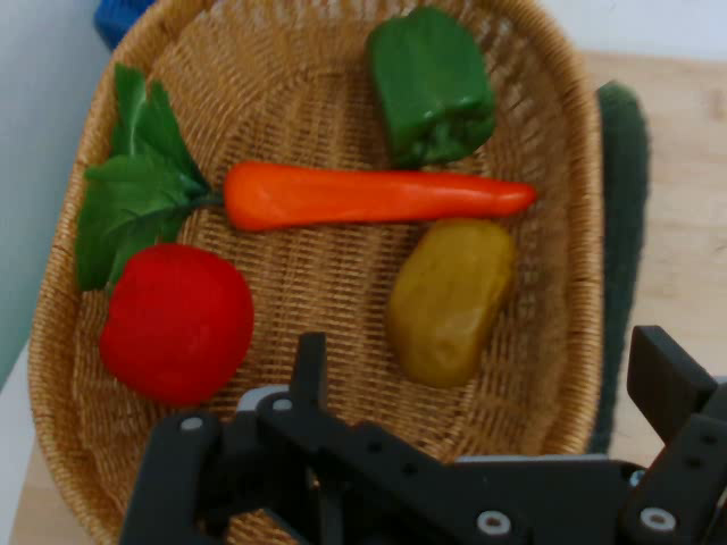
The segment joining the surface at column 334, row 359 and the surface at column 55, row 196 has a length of 22.3 cm.
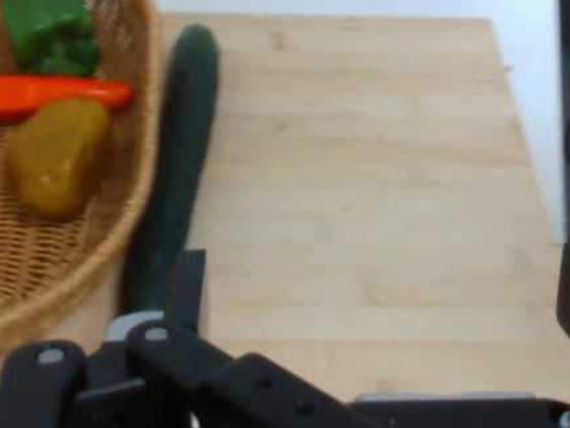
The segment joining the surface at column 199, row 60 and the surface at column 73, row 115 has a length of 12.1 cm.
